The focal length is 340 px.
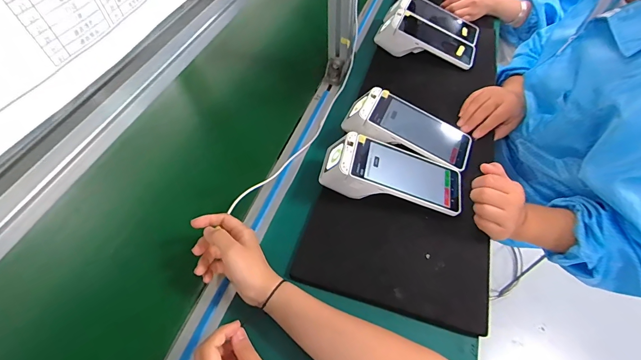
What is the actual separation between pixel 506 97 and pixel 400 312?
39.2cm

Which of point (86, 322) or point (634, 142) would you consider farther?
point (86, 322)

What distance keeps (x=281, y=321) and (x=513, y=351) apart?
1004mm

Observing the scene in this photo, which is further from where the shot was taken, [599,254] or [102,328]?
[102,328]

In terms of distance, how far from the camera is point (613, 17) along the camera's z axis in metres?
0.42

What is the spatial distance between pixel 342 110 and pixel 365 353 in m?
0.40

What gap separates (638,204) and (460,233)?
0.20 metres

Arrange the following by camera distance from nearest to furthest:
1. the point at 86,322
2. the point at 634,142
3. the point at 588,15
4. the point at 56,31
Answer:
the point at 56,31 → the point at 634,142 → the point at 588,15 → the point at 86,322

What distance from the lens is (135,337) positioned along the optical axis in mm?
642

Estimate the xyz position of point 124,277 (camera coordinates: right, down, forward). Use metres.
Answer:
(-0.359, 0.179, 0.630)

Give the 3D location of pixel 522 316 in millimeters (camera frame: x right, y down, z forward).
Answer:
(648, 436, 1061)

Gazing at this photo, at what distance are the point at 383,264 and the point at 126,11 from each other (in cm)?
37.6

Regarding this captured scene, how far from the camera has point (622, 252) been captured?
1.361 feet

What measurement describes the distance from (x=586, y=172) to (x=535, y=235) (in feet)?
0.34

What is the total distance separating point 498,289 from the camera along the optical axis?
3.646ft

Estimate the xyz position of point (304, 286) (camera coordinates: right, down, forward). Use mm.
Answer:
(-20, 136, 433)

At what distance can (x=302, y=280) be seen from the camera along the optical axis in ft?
1.45

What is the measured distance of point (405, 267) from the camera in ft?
1.44

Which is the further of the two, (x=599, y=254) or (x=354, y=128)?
(x=354, y=128)

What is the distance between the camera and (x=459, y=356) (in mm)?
381

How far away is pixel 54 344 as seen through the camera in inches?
21.53

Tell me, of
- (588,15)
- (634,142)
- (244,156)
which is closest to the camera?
(634,142)

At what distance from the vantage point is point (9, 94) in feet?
0.56
